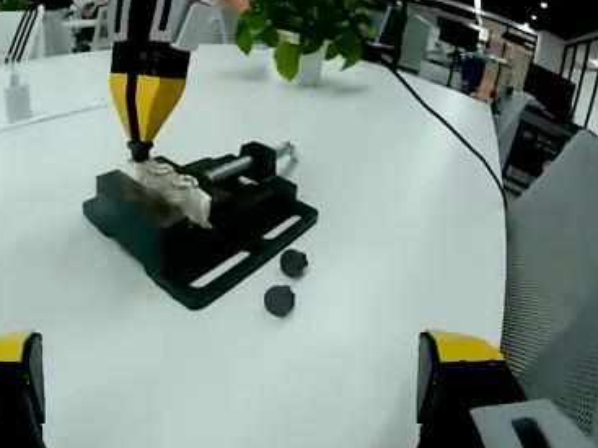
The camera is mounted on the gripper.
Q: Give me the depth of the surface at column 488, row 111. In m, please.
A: 1.261 meters
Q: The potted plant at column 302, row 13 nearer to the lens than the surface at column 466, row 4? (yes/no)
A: yes
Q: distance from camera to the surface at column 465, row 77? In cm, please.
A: 427.0 centimeters
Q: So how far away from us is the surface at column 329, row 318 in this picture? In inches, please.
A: 8.3 inches
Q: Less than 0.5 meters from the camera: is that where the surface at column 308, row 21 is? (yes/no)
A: no
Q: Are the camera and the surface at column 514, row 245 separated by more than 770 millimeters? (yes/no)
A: no
